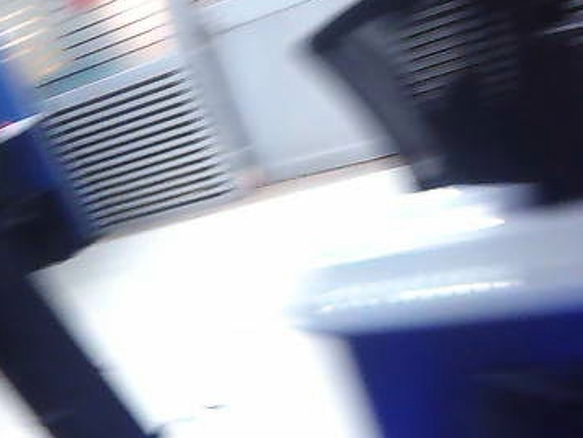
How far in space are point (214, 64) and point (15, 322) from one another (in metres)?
2.947

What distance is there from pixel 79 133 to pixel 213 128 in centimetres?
67.9

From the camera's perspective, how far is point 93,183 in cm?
359.7

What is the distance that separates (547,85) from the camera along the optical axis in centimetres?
132.4

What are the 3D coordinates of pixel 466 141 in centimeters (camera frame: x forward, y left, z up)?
(134.3, -30.8, 13.7)

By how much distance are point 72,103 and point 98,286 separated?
3.176 ft

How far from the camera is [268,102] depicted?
10.586 ft

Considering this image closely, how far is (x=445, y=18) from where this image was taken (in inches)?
53.72

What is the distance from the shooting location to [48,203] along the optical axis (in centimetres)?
366.0

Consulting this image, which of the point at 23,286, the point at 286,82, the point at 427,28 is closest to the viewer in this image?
the point at 23,286

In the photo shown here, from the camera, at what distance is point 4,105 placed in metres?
3.447

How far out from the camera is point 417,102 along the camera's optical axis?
52.27 inches

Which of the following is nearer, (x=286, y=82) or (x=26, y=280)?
(x=26, y=280)

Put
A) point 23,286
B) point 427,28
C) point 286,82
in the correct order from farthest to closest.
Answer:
point 286,82 > point 427,28 > point 23,286

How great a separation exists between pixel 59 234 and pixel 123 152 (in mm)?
592

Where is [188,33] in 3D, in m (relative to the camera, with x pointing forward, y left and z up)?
(3.168, 0.441, 0.794)

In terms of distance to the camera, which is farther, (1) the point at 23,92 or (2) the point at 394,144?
(1) the point at 23,92

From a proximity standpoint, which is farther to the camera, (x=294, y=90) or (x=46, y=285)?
(x=294, y=90)

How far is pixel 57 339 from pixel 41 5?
323.9 cm

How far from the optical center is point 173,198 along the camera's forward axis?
3530 millimetres

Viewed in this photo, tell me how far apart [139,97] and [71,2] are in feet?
1.648

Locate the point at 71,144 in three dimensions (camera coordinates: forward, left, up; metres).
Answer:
(3.531, 1.065, 0.360)

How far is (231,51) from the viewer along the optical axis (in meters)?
3.169
